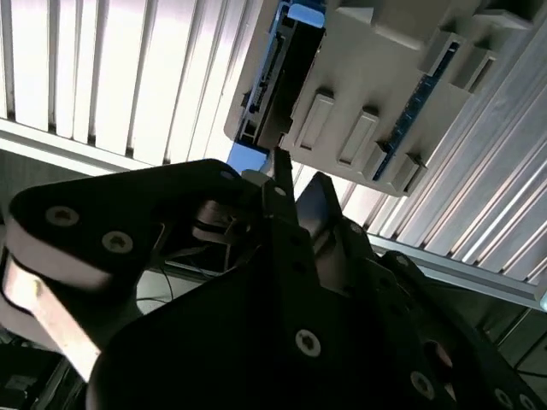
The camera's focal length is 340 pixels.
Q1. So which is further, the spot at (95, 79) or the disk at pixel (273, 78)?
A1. the spot at (95, 79)

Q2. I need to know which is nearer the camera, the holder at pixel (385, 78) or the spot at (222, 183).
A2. the spot at (222, 183)

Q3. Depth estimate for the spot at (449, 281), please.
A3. 440 mm

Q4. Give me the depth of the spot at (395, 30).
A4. 164 mm

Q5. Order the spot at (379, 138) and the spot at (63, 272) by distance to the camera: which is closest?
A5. the spot at (63, 272)

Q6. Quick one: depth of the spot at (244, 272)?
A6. 84 mm

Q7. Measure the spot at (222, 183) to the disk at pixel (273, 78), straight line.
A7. 84 mm

